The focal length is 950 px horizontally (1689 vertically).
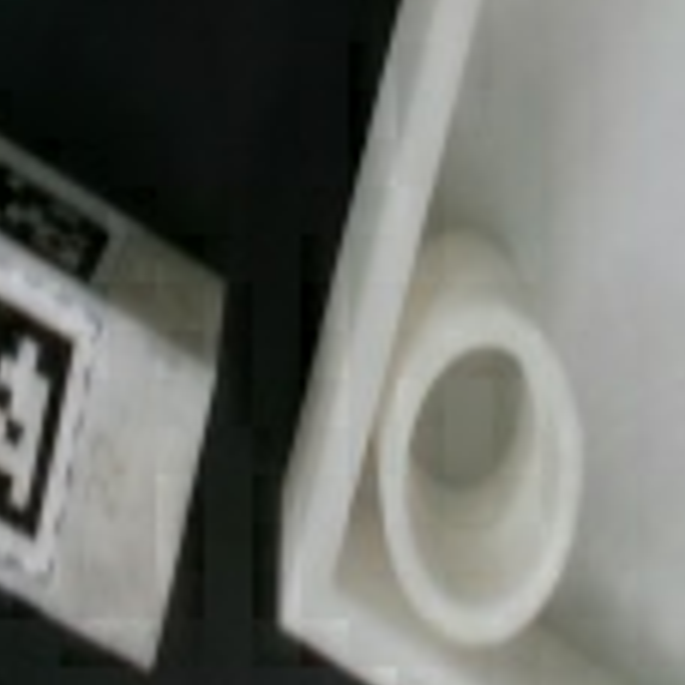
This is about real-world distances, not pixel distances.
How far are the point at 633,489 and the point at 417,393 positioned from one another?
0.184 feet

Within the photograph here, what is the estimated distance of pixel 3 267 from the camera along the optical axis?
14.3 cm

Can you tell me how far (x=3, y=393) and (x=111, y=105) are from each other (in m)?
0.038

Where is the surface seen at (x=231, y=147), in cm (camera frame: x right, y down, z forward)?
(-2.0, -2.0, 17.2)

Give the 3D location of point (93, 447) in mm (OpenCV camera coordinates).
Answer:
(-39, 9, 148)

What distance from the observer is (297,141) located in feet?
0.564

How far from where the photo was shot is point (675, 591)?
0.612ft

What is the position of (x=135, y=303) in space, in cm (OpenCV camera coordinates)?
(-3.3, -0.4, 15.1)

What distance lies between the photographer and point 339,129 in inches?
6.77

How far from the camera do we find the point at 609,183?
172 mm

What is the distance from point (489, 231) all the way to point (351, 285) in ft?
0.101

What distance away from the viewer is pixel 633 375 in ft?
0.587

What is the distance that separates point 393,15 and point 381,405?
0.042 metres

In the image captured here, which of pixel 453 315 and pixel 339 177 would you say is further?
pixel 339 177

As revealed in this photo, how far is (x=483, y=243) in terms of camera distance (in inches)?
6.65

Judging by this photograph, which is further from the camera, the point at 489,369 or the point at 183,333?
the point at 489,369

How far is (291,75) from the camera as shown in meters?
0.170

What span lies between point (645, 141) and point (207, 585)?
9.5 centimetres

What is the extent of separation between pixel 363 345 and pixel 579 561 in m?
0.061

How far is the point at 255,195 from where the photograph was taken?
0.173 meters
